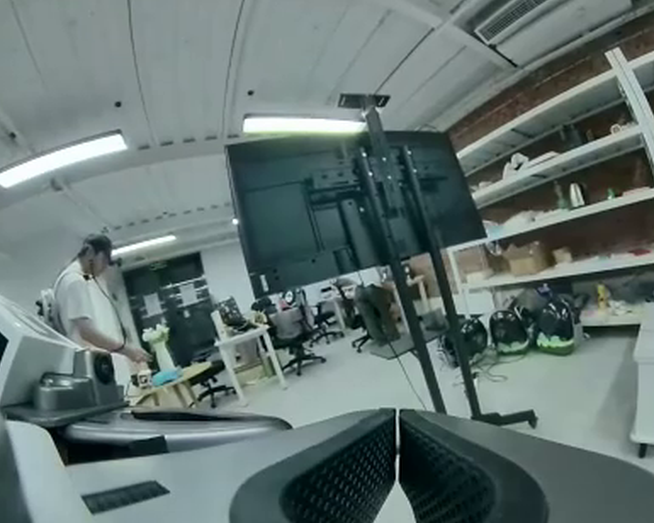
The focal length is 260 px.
Camera distance of the spot at pixel x=571, y=306?
=> roughly 4.4ft
Camera distance of the spot at pixel x=493, y=209?
=> roughly 8.4ft
Camera distance of the spot at pixel x=457, y=252?
=> roughly 10.4ft
Camera distance of the spot at pixel x=310, y=111?
=> roughly 9.2ft
